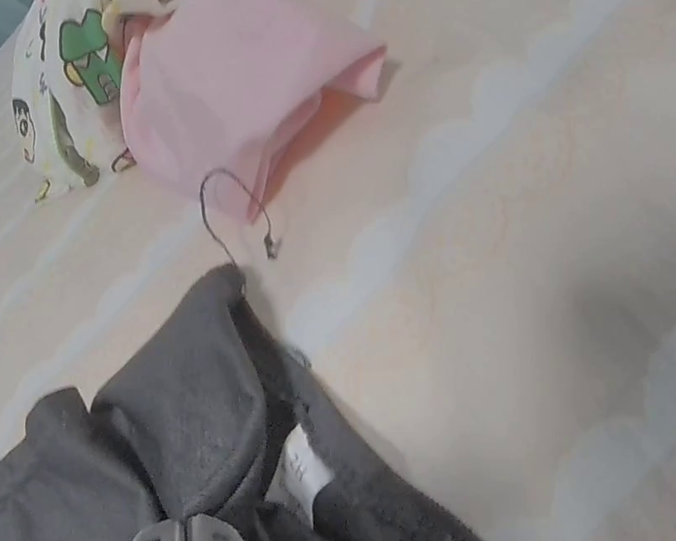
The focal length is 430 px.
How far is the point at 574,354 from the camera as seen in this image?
0.10 metres

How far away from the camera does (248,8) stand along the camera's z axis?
133 mm

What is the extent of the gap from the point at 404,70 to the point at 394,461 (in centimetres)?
12.2

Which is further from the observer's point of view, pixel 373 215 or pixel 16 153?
pixel 16 153

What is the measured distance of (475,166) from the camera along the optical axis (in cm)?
12.4

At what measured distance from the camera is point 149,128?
16.9cm

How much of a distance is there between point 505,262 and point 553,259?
1.1cm

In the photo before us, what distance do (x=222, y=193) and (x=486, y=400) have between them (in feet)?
0.34

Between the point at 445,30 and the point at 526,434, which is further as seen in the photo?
the point at 445,30

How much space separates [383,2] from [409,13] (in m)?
0.02

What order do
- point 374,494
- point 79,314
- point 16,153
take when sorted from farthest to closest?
point 16,153 → point 79,314 → point 374,494

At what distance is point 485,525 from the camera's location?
0.09 m

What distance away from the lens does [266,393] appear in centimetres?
11.0

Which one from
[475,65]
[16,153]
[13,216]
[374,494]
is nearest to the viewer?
[374,494]

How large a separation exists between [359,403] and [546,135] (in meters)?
0.09

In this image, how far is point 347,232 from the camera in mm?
132

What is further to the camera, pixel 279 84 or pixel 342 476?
pixel 279 84

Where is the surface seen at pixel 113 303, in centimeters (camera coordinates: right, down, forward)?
(-9.3, 1.3, 16.4)

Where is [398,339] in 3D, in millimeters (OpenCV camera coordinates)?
(16, 17, 113)

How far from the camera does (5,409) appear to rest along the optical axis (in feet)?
0.55

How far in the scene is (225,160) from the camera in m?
0.14

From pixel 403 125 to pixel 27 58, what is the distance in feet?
0.76

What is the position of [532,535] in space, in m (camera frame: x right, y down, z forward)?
(0.044, 0.052, 0.083)
